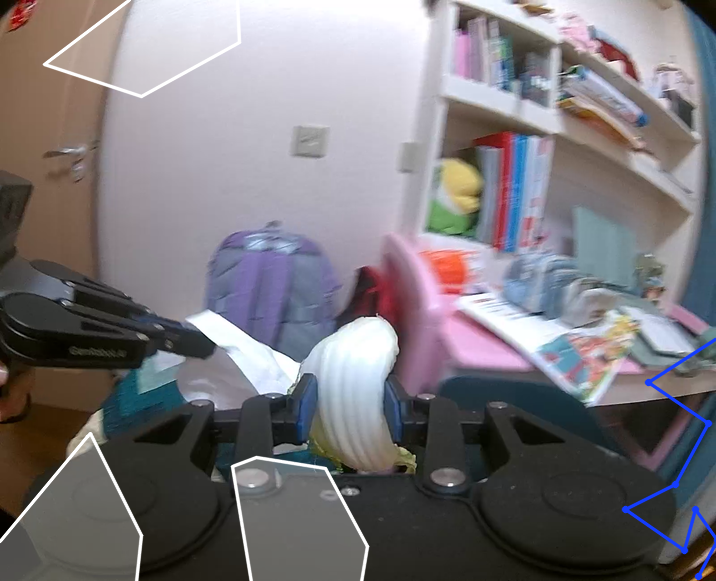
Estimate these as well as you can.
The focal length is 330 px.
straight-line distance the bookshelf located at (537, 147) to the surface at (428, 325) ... 53 centimeters
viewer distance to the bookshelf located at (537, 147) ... 62 centimeters
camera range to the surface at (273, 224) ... 84 centimeters
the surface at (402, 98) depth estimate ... 79 centimeters
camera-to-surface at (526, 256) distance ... 52 centimeters
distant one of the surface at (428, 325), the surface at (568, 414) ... the surface at (428, 325)
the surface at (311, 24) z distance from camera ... 69 centimeters
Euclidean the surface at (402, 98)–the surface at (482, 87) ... 27 centimeters
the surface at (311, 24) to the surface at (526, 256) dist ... 84 centimeters
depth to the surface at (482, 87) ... 58 centimeters
